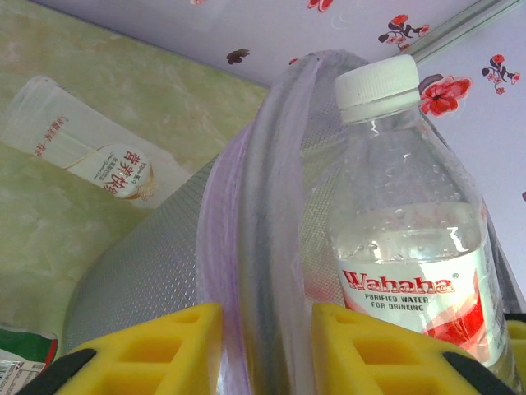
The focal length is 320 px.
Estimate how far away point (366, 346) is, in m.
0.068
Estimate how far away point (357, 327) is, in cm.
7.1
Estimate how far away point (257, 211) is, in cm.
8.6
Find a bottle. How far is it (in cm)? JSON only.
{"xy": [50, 125], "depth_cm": 26.7}
